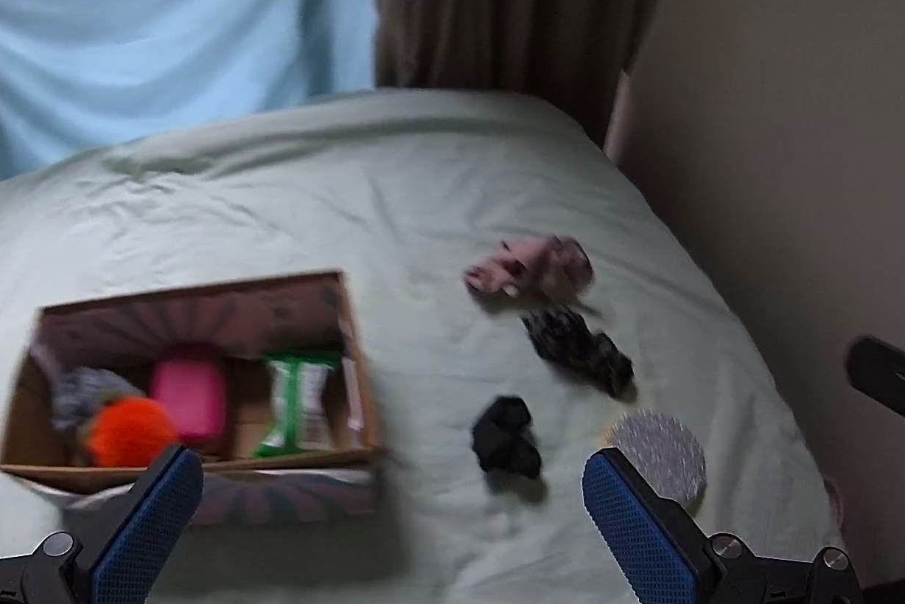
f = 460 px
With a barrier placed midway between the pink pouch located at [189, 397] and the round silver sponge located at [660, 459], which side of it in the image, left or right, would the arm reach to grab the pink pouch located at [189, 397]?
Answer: left
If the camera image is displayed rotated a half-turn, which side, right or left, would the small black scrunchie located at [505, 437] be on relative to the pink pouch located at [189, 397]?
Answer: left
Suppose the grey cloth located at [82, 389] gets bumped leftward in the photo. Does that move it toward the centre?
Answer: no
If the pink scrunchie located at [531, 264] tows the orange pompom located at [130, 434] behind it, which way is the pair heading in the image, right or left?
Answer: right
